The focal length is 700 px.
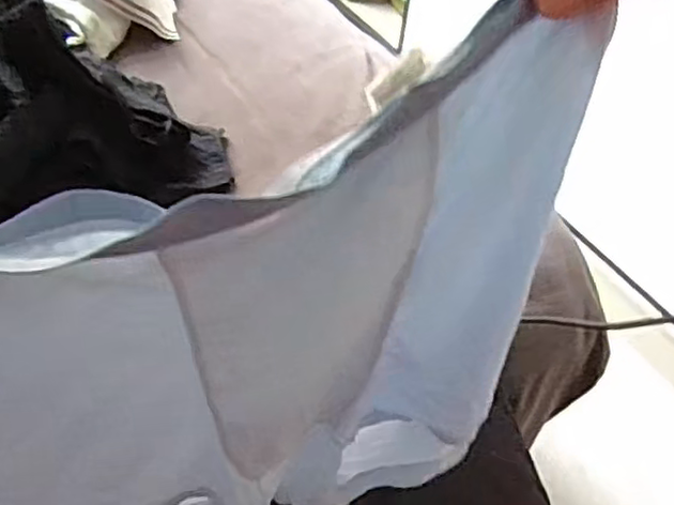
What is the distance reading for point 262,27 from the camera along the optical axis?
3.200 ft

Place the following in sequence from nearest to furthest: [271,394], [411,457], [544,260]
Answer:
[271,394] → [411,457] → [544,260]

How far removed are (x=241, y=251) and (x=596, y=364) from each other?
606 millimetres

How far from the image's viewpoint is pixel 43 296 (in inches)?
11.30

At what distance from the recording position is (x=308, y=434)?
0.388 meters

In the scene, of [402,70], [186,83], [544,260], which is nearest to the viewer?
[402,70]

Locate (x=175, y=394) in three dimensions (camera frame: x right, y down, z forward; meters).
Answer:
(-0.080, 0.070, 0.337)

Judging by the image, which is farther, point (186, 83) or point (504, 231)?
point (186, 83)

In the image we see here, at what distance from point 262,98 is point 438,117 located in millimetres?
575

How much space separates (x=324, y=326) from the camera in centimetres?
34.3

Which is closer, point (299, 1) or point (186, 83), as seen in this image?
point (186, 83)

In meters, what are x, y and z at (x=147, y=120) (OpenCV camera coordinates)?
(-0.197, -0.133, 0.743)

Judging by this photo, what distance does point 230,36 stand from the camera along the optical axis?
95.6 centimetres

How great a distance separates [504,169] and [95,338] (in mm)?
192

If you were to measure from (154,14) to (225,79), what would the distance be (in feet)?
0.505

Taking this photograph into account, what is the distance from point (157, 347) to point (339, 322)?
8.8 centimetres

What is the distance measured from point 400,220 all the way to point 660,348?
3.612 ft

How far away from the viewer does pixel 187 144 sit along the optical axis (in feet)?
2.548

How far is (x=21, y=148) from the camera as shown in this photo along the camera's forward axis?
69.0 cm

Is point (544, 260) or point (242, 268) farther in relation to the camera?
point (544, 260)

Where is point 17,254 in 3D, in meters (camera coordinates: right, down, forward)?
(-0.128, 0.001, 0.278)

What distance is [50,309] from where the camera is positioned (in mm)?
293

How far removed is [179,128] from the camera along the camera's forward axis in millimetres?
769
